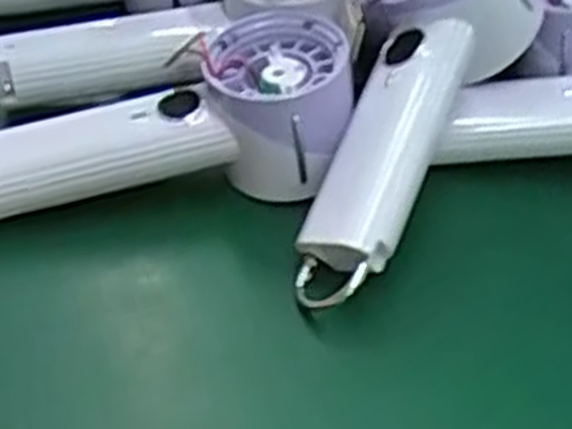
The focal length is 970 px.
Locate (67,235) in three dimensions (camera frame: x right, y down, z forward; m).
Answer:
(-0.095, 0.009, 0.422)

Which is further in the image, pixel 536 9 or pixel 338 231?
pixel 536 9

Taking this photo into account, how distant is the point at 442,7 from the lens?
41.3cm

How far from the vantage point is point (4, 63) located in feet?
1.48

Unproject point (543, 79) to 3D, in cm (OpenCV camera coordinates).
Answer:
(12.0, -6.3, 45.0)

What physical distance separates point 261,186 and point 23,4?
0.17m

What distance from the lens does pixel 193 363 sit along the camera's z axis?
0.37 m

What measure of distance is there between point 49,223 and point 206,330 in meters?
0.09

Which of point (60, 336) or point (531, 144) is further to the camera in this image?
point (531, 144)

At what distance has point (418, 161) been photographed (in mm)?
403

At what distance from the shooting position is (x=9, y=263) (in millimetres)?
420

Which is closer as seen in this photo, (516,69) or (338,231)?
(338,231)

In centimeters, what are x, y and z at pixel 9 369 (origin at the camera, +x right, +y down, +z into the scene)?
(-11.2, 6.3, 39.9)

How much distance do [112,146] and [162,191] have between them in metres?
0.03

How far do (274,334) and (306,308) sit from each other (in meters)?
0.02

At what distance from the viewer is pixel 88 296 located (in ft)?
1.32

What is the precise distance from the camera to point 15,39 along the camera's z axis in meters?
0.46

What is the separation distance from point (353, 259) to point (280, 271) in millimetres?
32

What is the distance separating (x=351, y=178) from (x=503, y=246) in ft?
0.25

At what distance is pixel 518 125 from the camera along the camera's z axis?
423mm

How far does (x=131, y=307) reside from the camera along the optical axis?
15.63 inches
